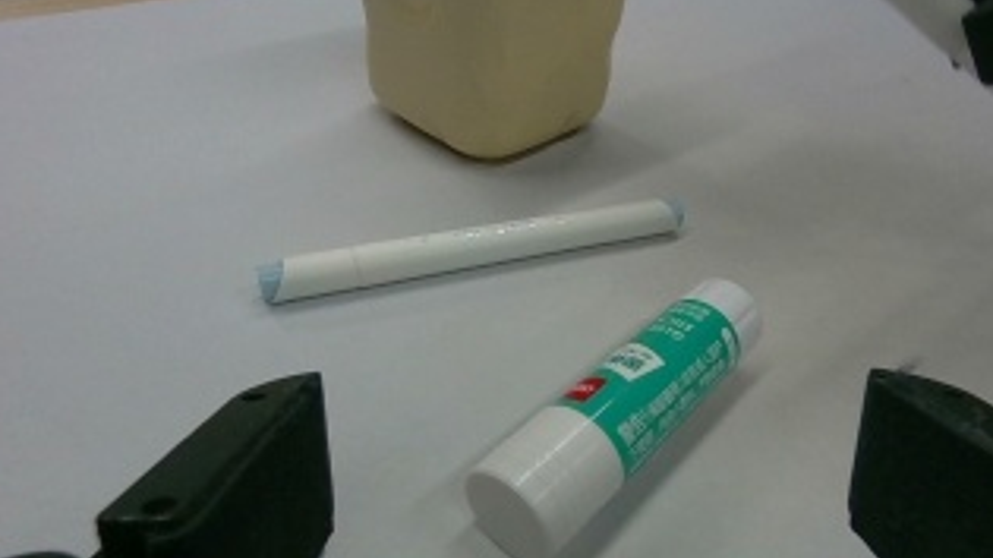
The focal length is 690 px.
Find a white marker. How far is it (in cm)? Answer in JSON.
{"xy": [379, 263], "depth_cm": 21.1}
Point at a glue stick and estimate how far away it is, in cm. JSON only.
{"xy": [556, 471], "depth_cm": 14.6}
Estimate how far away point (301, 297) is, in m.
0.20
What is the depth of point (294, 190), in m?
0.25
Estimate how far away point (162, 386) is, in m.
0.18
